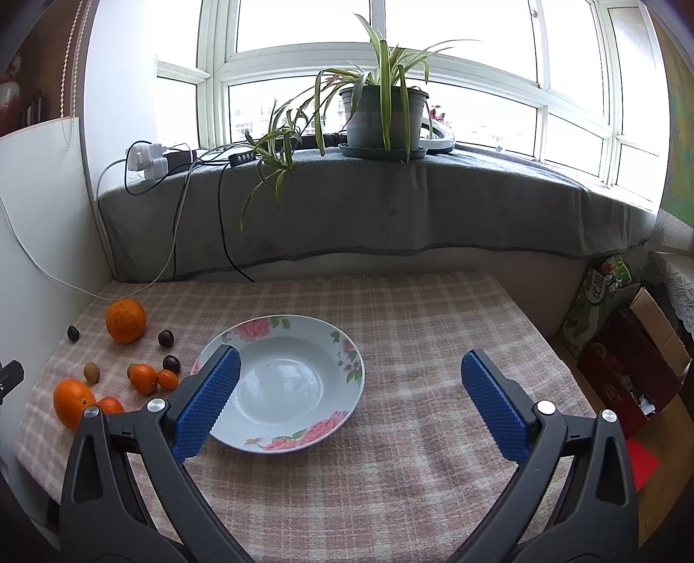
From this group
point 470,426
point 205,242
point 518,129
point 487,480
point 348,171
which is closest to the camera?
point 487,480

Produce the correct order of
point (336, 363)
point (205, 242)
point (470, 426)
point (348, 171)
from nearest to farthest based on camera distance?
point (470, 426)
point (336, 363)
point (348, 171)
point (205, 242)

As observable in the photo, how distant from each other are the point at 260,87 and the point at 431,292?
1.11 metres

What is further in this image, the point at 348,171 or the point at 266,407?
the point at 348,171

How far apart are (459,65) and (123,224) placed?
51.72 inches

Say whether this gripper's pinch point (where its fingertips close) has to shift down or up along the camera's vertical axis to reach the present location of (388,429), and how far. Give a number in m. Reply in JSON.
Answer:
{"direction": "down", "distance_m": 0.107}

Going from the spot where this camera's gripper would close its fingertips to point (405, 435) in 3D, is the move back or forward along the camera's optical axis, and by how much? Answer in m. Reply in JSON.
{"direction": "forward", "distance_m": 0.080}

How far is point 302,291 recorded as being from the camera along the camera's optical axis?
41.7cm

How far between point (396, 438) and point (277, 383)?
135 millimetres

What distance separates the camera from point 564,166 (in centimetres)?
106.4

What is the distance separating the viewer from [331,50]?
2.621 feet

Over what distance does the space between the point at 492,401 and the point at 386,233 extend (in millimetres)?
347

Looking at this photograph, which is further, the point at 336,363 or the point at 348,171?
the point at 348,171

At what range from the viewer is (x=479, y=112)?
975 millimetres

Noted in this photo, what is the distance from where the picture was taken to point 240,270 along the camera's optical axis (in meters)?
0.45

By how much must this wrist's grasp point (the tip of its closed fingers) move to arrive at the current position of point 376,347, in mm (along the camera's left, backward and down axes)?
(-33, -184, 52)

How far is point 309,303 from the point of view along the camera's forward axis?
39.2cm

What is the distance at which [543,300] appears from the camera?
0.53 metres

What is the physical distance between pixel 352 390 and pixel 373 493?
9.8cm

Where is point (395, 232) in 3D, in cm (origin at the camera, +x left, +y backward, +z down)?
(-7.2, -40.1, -6.4)

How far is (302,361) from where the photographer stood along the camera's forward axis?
28.6cm

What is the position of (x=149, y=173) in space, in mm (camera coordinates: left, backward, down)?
(371, -370, -188)

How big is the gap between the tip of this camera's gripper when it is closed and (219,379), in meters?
0.07

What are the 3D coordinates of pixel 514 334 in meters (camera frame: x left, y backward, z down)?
(-0.231, -0.312, 0.085)

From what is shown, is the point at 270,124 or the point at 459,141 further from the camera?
the point at 459,141

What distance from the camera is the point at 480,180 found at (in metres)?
0.39

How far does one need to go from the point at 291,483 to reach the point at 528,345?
32.3 centimetres
